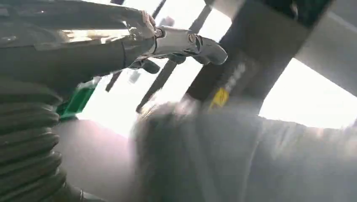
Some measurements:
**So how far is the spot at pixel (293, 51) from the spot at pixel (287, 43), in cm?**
Approximately 2 centimetres.

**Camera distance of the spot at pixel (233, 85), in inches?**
About 15 inches.

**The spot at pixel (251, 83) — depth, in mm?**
372 millimetres.

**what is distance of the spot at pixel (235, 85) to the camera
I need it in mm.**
Looks like 374 millimetres.

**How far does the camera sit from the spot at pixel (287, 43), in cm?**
Depth: 37 centimetres.

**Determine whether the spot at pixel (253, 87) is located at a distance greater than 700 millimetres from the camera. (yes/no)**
No

